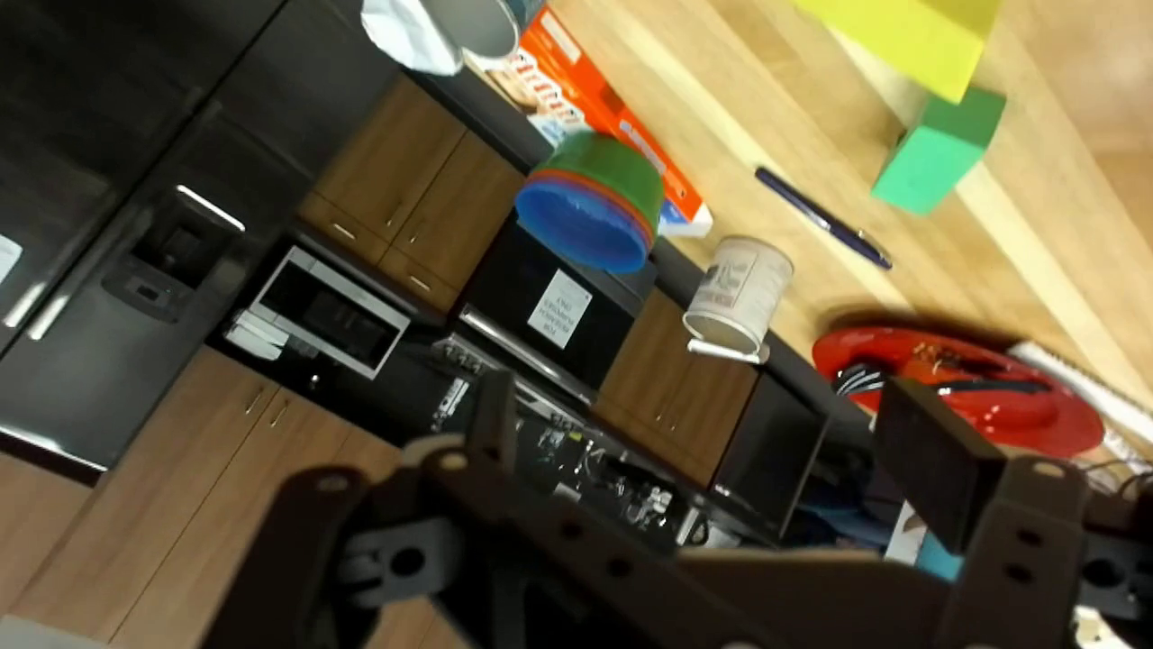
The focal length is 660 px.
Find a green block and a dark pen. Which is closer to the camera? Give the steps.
Green block: pixel (940, 154), depth ≈ 35.6 cm
Dark pen: pixel (823, 220), depth ≈ 52.3 cm
Comparison: 35.6 < 52.3
Answer: green block
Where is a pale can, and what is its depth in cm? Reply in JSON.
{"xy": [741, 283], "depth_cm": 59.4}
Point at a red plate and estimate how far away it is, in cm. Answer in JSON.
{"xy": [1066, 419], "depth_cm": 60.9}
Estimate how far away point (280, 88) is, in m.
2.224
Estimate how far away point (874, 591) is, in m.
0.088
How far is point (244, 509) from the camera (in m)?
2.657
